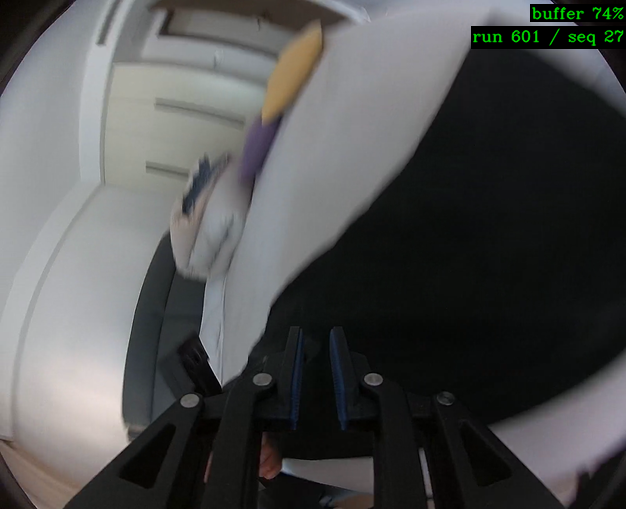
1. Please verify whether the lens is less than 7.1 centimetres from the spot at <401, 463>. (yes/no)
Yes
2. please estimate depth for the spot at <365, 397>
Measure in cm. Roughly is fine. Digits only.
7
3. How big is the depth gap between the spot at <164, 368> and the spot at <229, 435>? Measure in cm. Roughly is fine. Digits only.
14
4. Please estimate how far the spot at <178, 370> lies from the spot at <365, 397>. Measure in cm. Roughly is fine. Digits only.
21
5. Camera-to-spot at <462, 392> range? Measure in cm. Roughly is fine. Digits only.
11
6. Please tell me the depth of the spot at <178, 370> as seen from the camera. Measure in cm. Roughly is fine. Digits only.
21
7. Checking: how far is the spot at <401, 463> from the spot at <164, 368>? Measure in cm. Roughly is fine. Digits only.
22
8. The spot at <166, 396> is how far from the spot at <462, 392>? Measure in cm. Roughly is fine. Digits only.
177
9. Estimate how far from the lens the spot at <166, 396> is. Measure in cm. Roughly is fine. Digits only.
127
